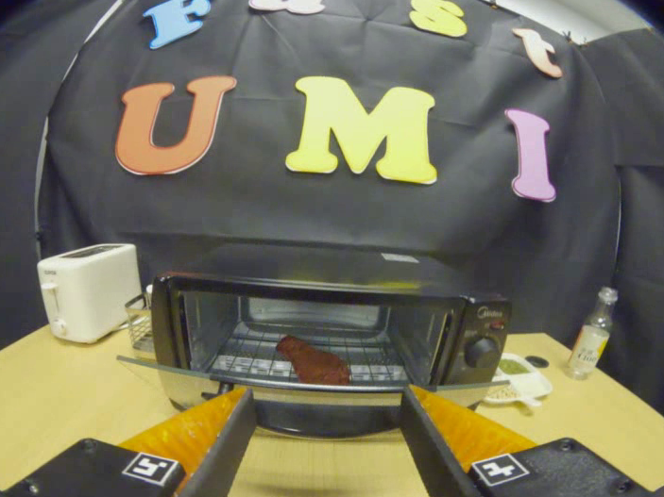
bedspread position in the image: Not in view.
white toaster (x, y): (89, 292)
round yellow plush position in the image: No round yellow plush in view.
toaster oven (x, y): (332, 331)
